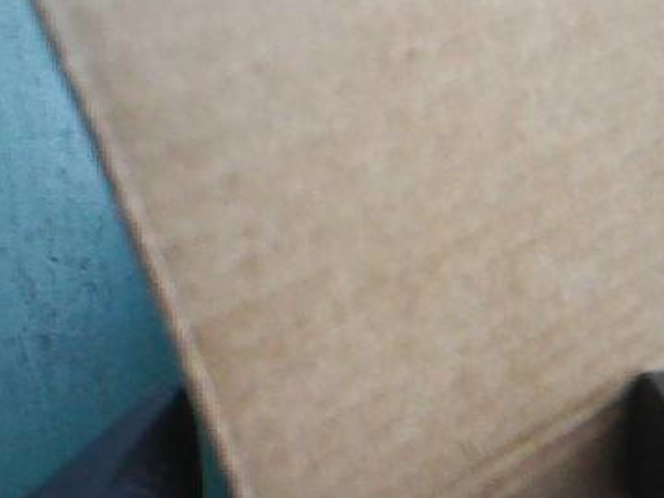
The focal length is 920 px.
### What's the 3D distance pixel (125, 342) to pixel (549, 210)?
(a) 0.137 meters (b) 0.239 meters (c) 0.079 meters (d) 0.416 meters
b

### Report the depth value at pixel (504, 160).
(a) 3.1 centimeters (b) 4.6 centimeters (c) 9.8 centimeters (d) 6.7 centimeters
c

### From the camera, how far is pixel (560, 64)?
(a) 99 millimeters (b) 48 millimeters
a

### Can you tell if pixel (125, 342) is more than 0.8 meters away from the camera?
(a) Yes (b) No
b

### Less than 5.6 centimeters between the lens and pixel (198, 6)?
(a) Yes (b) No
b

